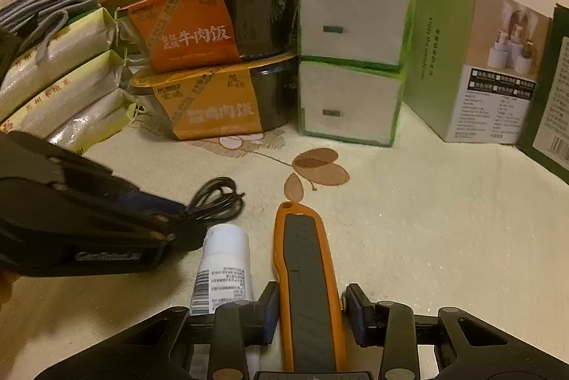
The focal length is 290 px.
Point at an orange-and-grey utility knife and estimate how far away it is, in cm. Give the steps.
Position in the image: (310, 283)
Endpoints: (279, 290), (336, 284)
Size in the image = √((336 − 279)² + (290 − 284)²) = 57 px
Actual size ≈ 2.6 cm
Depth = focal length × actual size ÷ size in the image = 290 × 2.6 ÷ 57 = 13.2 cm
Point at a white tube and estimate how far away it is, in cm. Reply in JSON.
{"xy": [224, 267], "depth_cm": 14.8}
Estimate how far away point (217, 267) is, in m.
0.15
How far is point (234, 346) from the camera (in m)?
0.07
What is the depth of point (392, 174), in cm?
24.9
